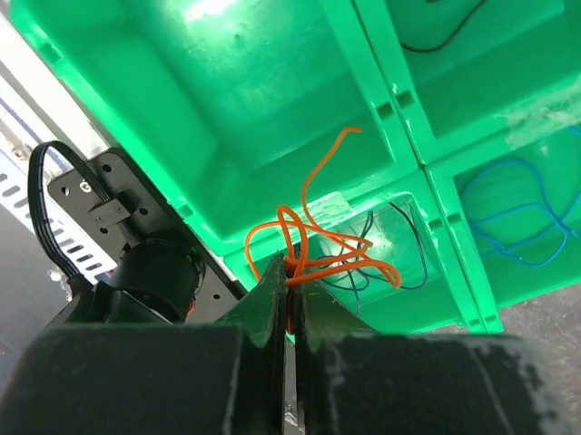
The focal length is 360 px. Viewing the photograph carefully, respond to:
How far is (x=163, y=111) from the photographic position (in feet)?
0.638

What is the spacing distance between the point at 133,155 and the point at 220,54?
0.293 feet

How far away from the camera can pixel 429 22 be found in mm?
203

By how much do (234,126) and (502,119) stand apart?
15.8 cm

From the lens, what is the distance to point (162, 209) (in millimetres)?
271

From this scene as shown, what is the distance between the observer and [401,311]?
0.304 metres

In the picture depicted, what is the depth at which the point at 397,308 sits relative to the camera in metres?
0.308

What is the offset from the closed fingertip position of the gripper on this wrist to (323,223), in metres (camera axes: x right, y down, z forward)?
(0.017, -0.017, 0.038)

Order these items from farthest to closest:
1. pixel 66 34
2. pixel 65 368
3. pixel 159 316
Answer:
pixel 159 316
pixel 66 34
pixel 65 368

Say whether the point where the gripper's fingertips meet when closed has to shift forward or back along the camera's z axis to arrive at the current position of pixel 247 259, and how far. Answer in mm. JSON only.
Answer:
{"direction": "forward", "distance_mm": 47}

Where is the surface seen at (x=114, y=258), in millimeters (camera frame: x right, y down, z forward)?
(-151, 34, 294)

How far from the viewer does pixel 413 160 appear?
169mm

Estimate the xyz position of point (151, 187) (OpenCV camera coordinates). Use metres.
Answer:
(-0.108, -0.023, 0.265)

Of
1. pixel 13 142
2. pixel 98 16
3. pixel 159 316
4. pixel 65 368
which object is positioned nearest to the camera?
pixel 65 368

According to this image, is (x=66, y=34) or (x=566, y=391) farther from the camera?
(x=566, y=391)

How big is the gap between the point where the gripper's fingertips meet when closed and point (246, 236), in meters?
0.052

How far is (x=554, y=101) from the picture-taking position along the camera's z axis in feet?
0.501

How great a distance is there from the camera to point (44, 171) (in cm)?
25.9

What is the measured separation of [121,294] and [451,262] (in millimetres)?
187

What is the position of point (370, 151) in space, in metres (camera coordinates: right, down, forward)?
(0.039, -0.035, 0.188)

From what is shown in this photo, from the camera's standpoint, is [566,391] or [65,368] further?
[566,391]

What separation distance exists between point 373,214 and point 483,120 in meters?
0.125

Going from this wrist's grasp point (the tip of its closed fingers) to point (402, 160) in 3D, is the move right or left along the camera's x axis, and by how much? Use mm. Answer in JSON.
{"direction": "right", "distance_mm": 53}

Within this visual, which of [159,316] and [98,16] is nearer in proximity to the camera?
[98,16]

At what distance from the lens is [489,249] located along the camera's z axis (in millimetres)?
292

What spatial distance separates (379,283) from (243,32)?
222 millimetres

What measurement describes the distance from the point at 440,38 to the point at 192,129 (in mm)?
158
